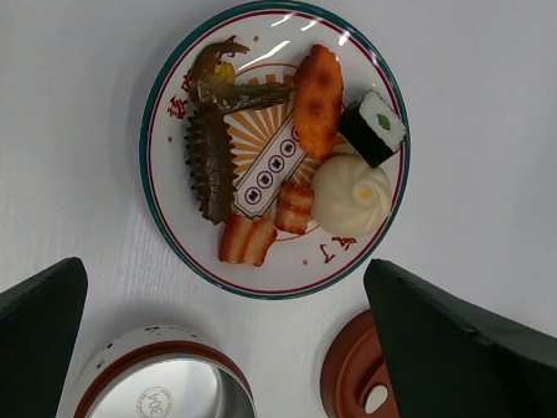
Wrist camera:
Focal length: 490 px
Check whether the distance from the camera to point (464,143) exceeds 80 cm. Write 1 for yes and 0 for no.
0
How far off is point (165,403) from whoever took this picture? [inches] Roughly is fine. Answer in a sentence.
The estimated depth of point (165,403) from the camera is 13 in.
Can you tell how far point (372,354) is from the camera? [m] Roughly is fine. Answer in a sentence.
The z-distance from the camera to point (372,354) is 0.39 m.
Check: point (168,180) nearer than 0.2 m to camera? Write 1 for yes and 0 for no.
0
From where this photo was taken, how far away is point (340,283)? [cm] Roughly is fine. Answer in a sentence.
Relative to the camera, point (340,283) sits at a depth of 38 cm.
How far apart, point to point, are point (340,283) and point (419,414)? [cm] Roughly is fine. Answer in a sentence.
Point (419,414) lies at a distance from point (340,283) of about 27 cm.
